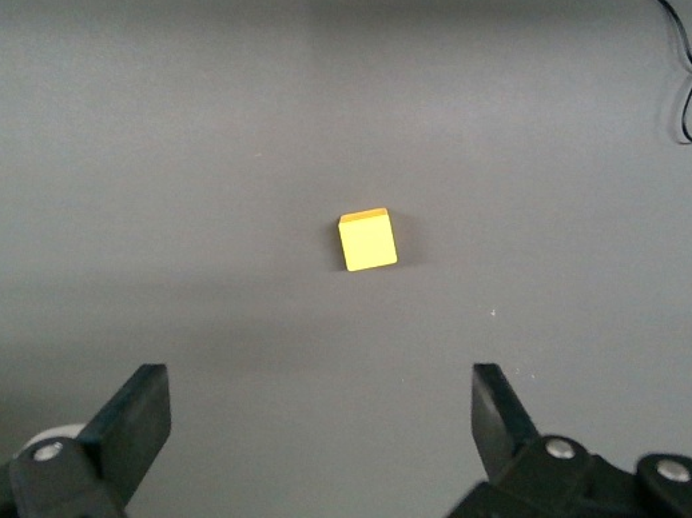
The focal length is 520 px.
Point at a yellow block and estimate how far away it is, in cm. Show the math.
Position in the image: (365, 230)
Opposite edges: (362, 212), (373, 267)
Apparent span = √((373 - 362)² + (267 - 212)²) = 56 px
True span ≈ 5.7 cm
Depth = focal length · true span / apparent span = 520 · 5.7 / 56 = 52.9 cm
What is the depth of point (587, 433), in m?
0.586
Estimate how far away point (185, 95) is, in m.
0.554
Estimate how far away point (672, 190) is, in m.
0.550
